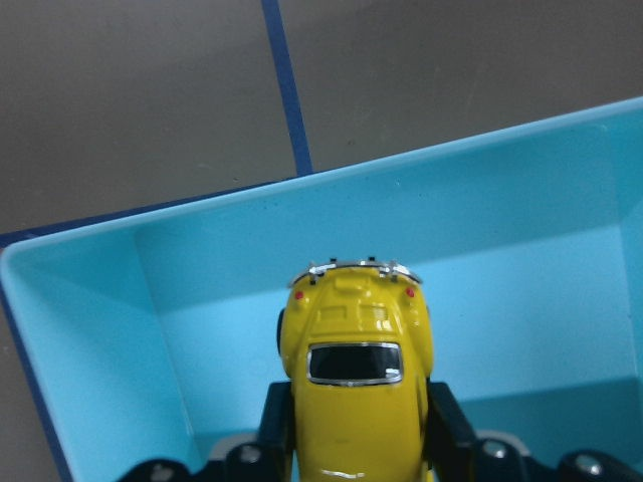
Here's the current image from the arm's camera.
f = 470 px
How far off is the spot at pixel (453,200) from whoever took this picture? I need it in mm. ~280 mm
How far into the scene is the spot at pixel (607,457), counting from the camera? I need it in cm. ~10.2 cm
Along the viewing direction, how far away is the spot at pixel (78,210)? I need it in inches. ~12.6 in
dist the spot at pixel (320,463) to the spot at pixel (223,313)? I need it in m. ~0.218 m
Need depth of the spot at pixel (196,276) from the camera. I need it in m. ~0.313 m
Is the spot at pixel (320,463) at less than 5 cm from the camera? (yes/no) no
